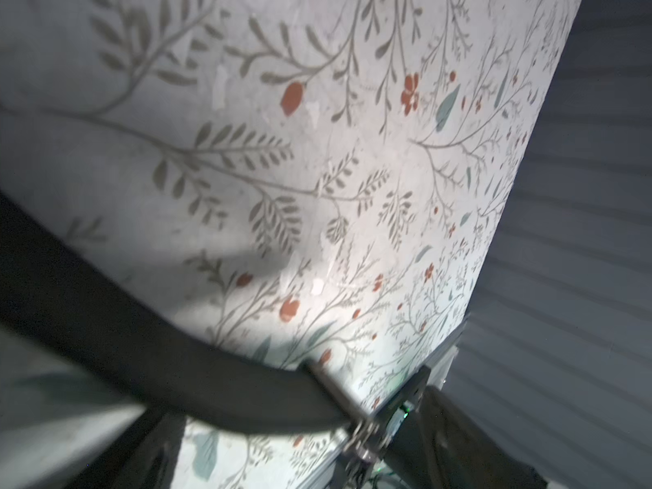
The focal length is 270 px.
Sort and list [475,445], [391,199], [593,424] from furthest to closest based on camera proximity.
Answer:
[593,424], [391,199], [475,445]

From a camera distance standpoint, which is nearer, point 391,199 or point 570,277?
point 391,199

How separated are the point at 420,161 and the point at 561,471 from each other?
0.603 meters

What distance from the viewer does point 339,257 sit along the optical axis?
5.54 inches

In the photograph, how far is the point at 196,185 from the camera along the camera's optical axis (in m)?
0.073

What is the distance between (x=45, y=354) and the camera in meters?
0.058

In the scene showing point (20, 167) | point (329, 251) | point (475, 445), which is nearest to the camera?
point (20, 167)

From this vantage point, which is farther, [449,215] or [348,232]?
[449,215]

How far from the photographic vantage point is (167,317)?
0.079 metres

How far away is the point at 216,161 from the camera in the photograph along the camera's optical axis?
0.076 m

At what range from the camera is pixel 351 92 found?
0.357 ft

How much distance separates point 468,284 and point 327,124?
40.0cm

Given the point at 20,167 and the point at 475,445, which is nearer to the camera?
the point at 20,167

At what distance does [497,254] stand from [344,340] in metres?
0.446

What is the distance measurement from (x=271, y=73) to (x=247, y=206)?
0.038 metres

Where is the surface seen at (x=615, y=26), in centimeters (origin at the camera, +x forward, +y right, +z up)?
(39.9, 37.9, 26.9)

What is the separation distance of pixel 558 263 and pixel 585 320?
8.5cm

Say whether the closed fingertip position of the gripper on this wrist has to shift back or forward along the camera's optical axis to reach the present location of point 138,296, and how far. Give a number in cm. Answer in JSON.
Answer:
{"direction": "back", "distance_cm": 2.5}

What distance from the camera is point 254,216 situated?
9.2 cm

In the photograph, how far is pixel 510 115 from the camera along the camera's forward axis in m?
0.299

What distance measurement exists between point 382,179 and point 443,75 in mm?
70

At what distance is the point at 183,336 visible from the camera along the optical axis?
83 mm

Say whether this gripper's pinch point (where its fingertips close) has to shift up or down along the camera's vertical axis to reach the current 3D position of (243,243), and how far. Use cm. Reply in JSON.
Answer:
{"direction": "up", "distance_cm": 5.1}

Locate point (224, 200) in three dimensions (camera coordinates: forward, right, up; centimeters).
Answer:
(8.1, -3.1, 1.3)

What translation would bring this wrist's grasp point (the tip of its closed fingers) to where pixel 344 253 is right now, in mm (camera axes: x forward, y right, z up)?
(49, 18, 46)

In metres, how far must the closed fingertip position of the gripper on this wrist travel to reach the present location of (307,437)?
0.112

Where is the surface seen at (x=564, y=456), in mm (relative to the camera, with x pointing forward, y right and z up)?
(483, 385, -323)
